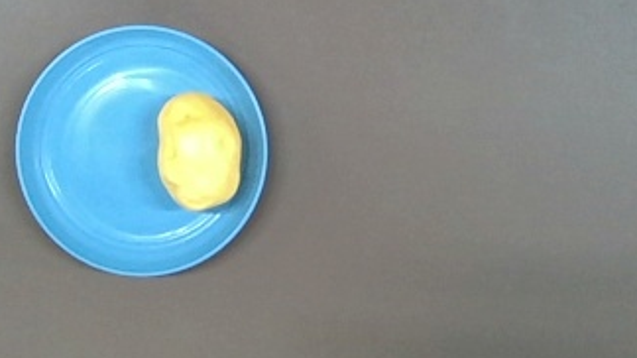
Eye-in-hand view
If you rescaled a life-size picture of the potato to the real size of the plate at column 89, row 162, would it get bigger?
yes
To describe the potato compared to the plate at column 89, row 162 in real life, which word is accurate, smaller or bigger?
smaller
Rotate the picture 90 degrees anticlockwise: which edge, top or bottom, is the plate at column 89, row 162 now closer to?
bottom
